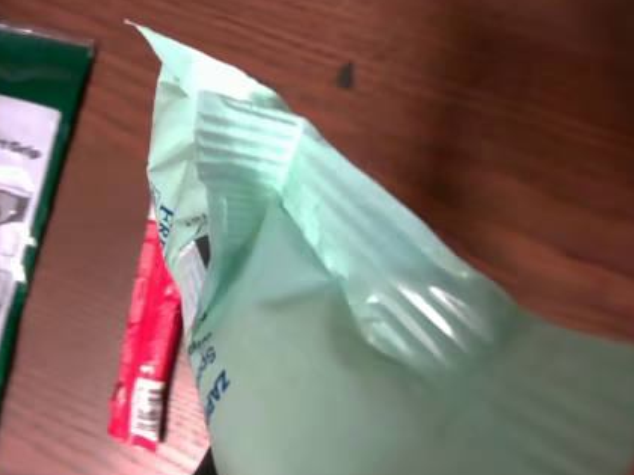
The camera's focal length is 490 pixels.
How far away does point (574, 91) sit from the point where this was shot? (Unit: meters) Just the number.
0.251

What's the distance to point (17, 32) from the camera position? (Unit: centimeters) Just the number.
27.4

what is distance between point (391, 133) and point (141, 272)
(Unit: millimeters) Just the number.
152

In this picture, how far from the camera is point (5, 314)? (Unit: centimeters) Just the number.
26.5

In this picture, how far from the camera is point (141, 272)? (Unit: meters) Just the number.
0.259

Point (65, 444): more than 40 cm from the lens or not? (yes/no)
no

